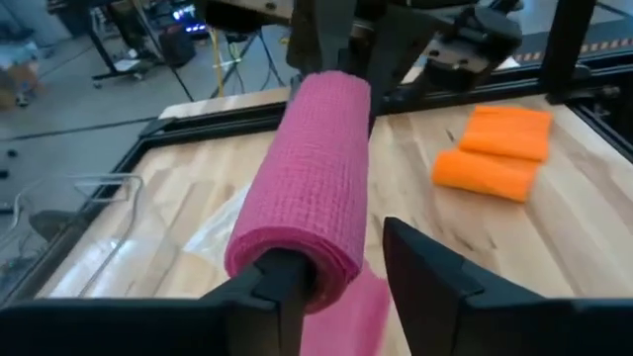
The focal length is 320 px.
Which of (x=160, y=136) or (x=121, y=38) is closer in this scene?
(x=160, y=136)

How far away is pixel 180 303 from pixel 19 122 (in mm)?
4497

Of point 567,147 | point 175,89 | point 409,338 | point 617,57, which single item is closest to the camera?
point 409,338

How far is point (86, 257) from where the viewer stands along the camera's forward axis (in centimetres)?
42.2

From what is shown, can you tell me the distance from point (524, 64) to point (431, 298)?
24.77 inches

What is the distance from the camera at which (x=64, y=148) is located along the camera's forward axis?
8.606ft

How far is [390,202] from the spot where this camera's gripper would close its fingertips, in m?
0.302

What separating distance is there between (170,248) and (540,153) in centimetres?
48.0

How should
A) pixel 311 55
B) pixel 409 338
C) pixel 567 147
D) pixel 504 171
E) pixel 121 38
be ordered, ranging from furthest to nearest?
1. pixel 121 38
2. pixel 567 147
3. pixel 504 171
4. pixel 311 55
5. pixel 409 338

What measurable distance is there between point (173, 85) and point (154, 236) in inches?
132.11

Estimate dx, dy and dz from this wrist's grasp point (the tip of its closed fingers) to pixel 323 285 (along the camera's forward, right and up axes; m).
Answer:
(-0.019, -0.009, -0.010)

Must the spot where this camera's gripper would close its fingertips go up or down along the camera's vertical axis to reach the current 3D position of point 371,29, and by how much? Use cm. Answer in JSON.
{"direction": "up", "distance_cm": 10.6}

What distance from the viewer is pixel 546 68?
19.35 inches

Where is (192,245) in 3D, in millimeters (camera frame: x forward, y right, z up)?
(406, -161, -82)

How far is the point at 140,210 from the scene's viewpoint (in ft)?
1.245

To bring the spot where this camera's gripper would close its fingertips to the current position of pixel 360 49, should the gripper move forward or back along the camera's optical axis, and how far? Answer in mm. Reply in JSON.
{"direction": "forward", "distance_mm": 80}

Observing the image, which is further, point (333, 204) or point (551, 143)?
point (551, 143)

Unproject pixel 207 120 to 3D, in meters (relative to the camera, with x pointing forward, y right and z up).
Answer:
(0.648, -0.227, 0.123)

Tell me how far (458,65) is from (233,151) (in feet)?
1.414

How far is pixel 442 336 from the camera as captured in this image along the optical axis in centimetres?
6.7

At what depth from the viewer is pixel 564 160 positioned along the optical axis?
398 millimetres

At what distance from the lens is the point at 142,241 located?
1.384ft

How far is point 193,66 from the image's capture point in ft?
11.650

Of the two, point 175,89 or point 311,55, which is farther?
point 175,89

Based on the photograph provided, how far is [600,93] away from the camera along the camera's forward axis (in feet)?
1.654

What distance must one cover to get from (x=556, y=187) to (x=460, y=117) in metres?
0.191

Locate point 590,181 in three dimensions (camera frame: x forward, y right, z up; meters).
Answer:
(0.365, 0.313, 0.000)
